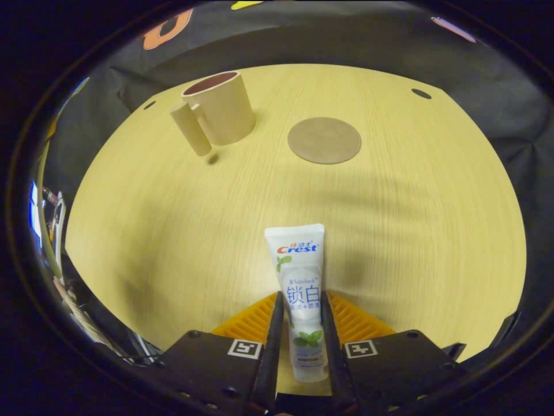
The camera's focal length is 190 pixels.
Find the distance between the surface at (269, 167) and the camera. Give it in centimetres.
24.9
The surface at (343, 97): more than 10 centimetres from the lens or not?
Yes.
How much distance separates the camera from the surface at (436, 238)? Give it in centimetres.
17.3
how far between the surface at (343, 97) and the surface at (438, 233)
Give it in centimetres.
32.1
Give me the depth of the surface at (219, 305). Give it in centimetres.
18.7
